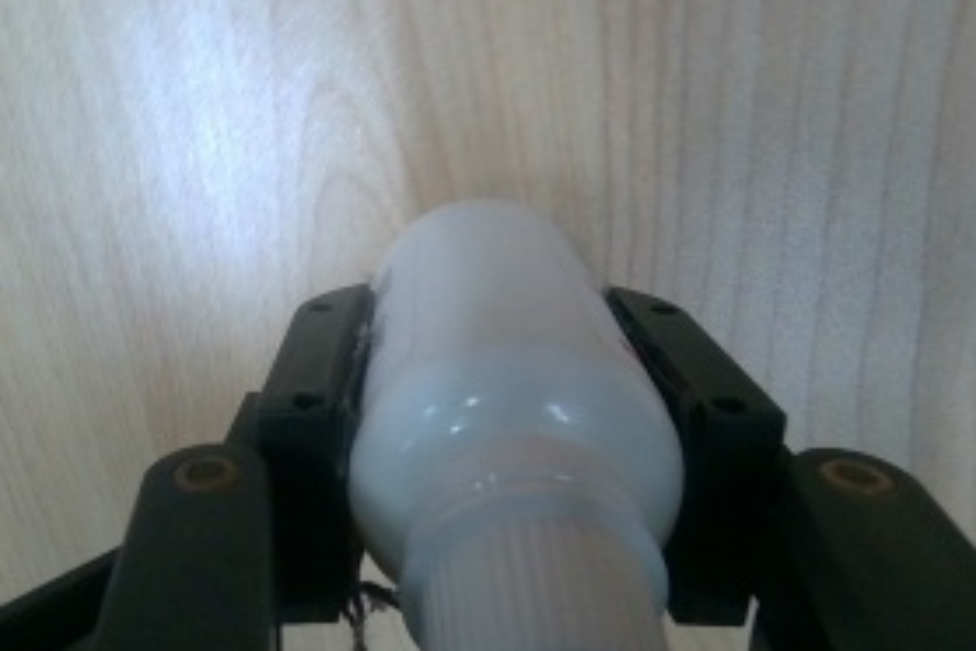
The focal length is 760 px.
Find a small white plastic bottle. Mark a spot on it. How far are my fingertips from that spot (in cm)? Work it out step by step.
Where the fingertips would meet: pixel (468, 362), depth ≈ 11.2 cm
Small white plastic bottle: pixel (515, 484), depth ≈ 6.4 cm
Ahead = object depth - fingertip depth = 6.4 - 11.2 = -4.8 cm
Right of the fingertips ≈ 0.0 cm
Down from the fingertips ≈ 0.8 cm
Distance = √(ahead² + right² + down²) = √((-4.8)² + 0.0² + 0.8²) = 4.9 cm
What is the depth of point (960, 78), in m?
0.121
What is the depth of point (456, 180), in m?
0.131
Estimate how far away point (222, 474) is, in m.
0.073
